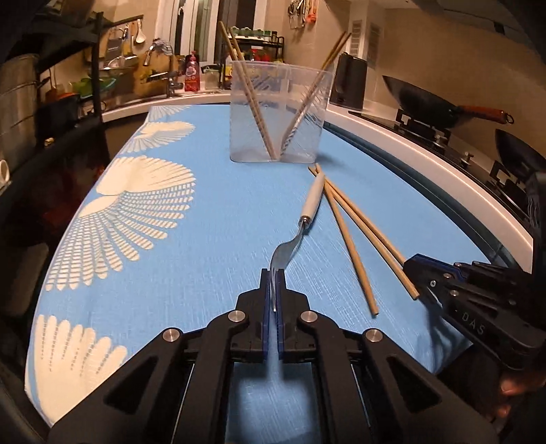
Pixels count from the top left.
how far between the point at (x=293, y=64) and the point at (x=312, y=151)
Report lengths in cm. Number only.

110.4

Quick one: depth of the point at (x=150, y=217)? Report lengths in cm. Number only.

18.9

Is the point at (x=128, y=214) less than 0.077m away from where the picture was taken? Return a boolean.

false

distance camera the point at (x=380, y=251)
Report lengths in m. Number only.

0.179

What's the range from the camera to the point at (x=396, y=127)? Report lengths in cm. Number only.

53.2

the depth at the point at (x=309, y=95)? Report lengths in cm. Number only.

26.6

